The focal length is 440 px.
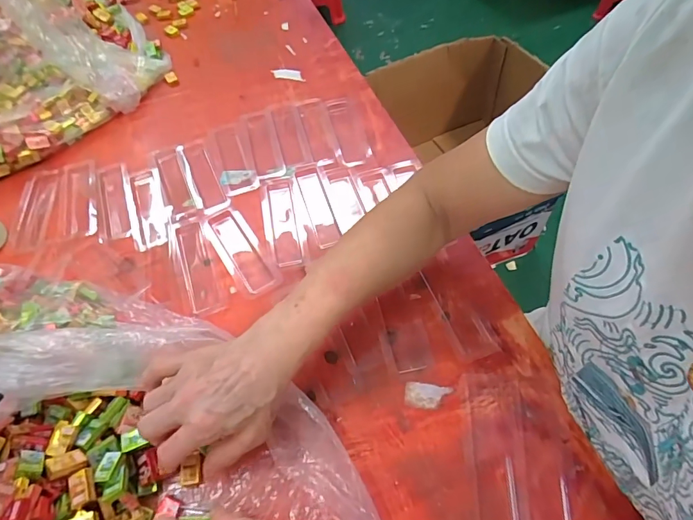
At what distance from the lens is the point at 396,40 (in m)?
1.860

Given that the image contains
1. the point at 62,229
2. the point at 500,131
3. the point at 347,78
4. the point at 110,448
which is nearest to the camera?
the point at 500,131

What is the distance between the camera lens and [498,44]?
1027mm

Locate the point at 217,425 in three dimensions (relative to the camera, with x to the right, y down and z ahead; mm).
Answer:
(-98, 125, 330)

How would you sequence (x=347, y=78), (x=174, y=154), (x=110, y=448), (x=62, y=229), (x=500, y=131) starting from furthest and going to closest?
(x=347, y=78) > (x=174, y=154) > (x=62, y=229) > (x=110, y=448) > (x=500, y=131)

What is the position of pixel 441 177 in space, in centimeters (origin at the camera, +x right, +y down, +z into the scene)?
(8.3, -7.2, 38.3)

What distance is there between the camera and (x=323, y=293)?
1.235 feet

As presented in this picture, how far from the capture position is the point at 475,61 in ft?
3.439

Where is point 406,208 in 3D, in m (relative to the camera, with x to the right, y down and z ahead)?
(0.053, -0.046, 0.385)

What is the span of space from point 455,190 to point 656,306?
0.180 metres

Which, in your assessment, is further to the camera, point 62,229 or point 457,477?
point 62,229

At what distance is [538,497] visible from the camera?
362 millimetres

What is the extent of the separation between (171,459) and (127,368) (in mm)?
92

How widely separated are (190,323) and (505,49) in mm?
979

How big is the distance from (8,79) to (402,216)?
64.9 cm

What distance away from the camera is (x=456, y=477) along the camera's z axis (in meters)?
0.373

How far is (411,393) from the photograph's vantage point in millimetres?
414

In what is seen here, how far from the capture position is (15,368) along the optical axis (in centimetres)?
35.6

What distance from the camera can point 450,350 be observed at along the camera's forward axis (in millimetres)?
429

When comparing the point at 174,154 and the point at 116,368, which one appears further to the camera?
the point at 174,154

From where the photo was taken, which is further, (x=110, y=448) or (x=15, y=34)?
(x=15, y=34)

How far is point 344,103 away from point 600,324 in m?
0.476

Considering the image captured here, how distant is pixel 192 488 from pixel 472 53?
104.7cm
